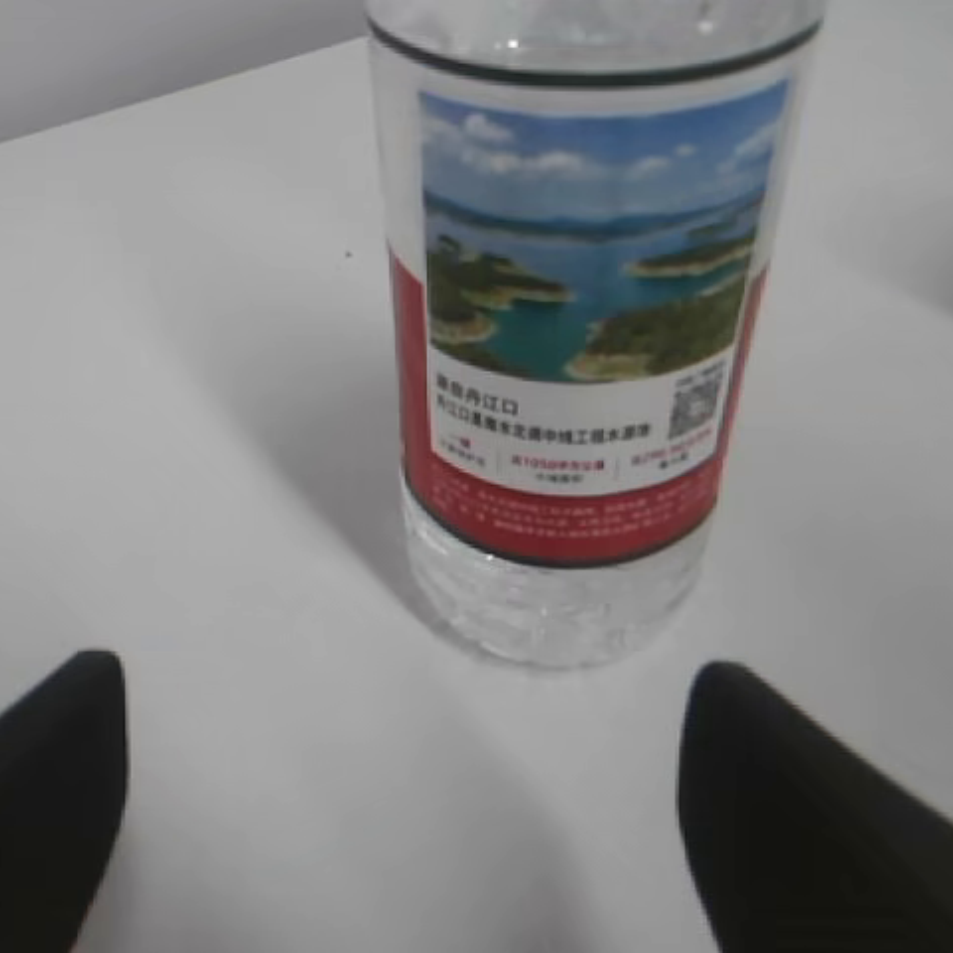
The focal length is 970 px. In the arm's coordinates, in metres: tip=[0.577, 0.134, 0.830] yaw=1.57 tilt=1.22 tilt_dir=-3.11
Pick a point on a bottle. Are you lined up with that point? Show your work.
Bottle: at (582, 149)
Going straight down, the gripper lands at: (440, 913)
Offset right in the image ≈ 0.025 m
Offset up in the image ≈ 0.046 m
Image right, in the arm's axes = (cos(yaw), sin(yaw)) = (cos(1.57), sin(1.57)) = (0.001, 1.000)
Image up, in the arm's axes = (-sin(yaw), cos(yaw)) = (-1.000, 0.001)
Move = offset right × image right + offset up × image up = 0.025 × (0.001, 1.000) + 0.046 × (-1.000, 0.001) = (-0.046, 0.025) m
New position = tip + move = (0.577, 0.134) + (-0.046, 0.025) = (0.531, 0.159) m
Distance to move = √((-0.046)² + 0.025²) = 0.052 m
Lined up (within 0.02 m)? 0.052 ≥ 0.02, so no
